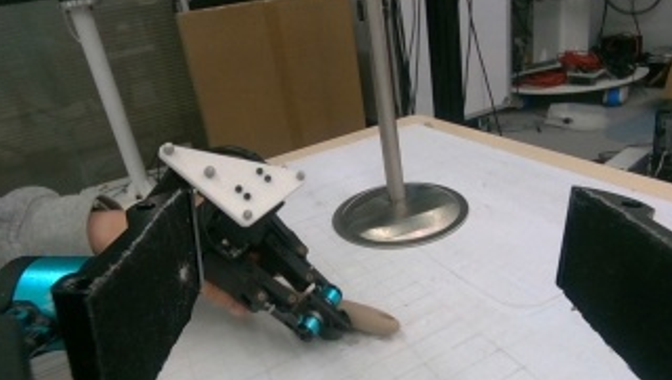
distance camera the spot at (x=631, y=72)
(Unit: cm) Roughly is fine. About 303 centimeters.
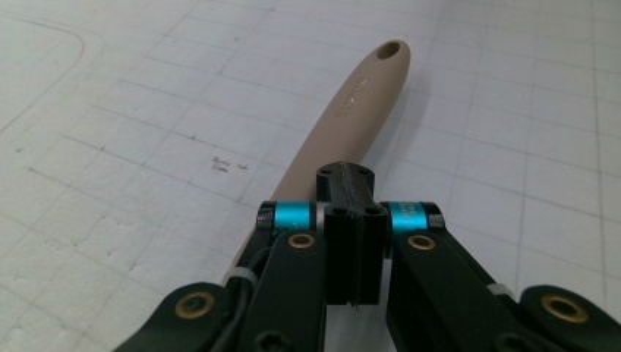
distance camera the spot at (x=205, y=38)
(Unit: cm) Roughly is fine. About 18 centimeters.
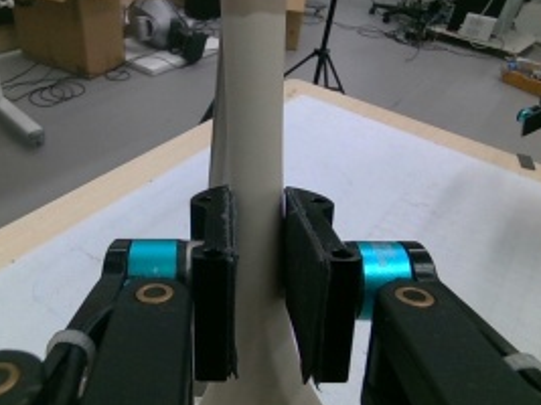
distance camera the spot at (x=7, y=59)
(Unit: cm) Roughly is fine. About 226 centimeters.
